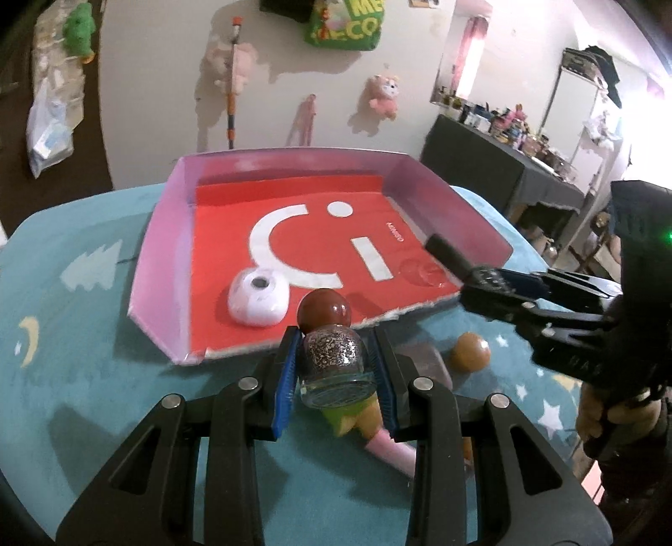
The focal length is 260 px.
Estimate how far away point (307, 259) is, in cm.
25.3
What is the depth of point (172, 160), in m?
1.023
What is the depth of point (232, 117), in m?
0.878
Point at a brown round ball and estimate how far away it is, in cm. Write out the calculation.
Position in the image: (323, 305)
Edges: (297, 314), (349, 305)
Span in pixels = √((349 − 297)² + (314 − 305)²) = 53 px
Real span ≈ 2.4 cm
Depth = focal length × real span ÷ span in pixels = 260 × 2.4 ÷ 53 = 11.8 cm
